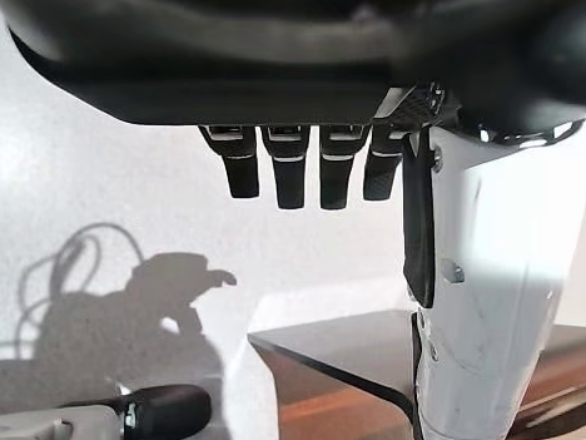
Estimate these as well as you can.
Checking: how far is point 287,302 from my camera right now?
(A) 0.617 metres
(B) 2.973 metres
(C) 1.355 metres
A
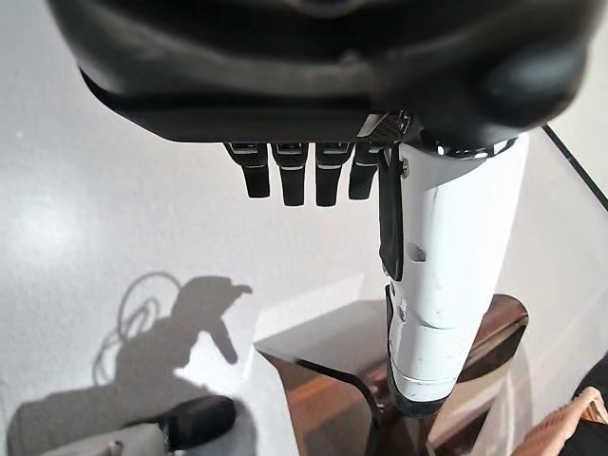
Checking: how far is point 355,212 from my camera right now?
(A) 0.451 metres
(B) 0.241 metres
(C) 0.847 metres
C
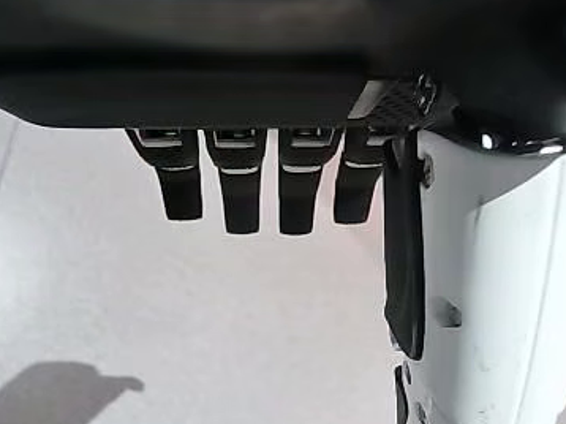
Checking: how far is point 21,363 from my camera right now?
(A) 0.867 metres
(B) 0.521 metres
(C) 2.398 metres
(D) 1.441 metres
B
